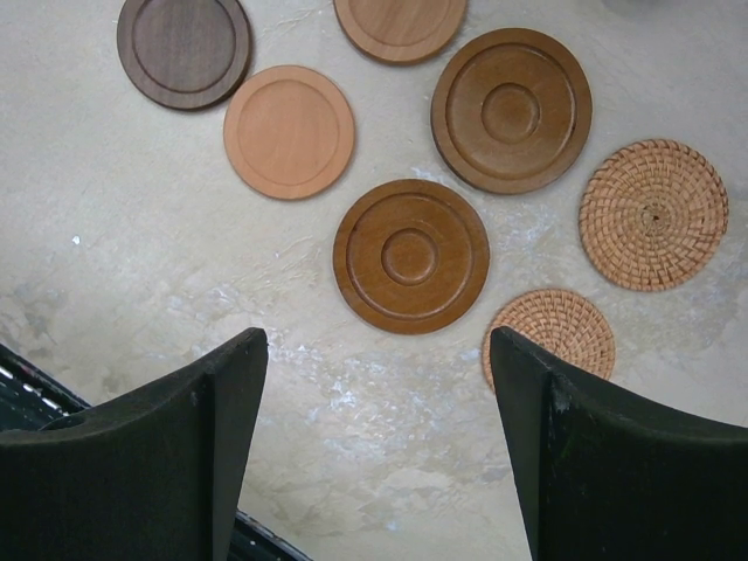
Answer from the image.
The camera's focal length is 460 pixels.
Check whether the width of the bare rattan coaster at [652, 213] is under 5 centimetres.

No

